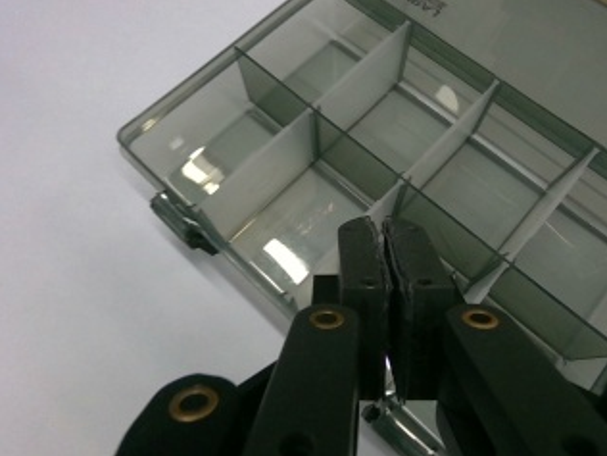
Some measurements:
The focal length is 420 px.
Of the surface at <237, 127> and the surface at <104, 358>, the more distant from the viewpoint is the surface at <237, 127>.
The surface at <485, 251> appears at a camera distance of 0.15 m.
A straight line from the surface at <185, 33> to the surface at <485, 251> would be 0.20 m long.
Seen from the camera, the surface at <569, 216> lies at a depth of 0.18 m.
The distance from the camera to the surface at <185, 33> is 0.24 m.
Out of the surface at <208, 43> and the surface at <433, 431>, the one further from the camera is the surface at <208, 43>.
